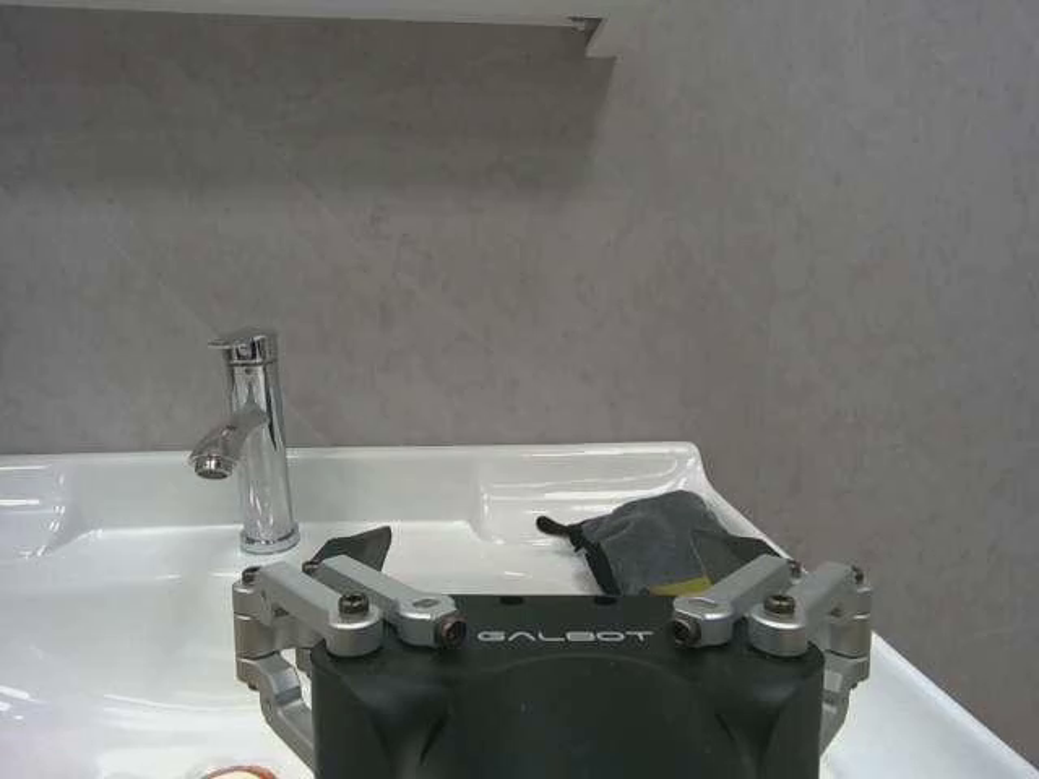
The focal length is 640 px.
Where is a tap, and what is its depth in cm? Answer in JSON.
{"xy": [262, 494], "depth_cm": 53.5}
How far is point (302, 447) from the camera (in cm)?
61.3
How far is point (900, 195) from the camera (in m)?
0.620
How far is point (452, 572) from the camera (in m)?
0.528
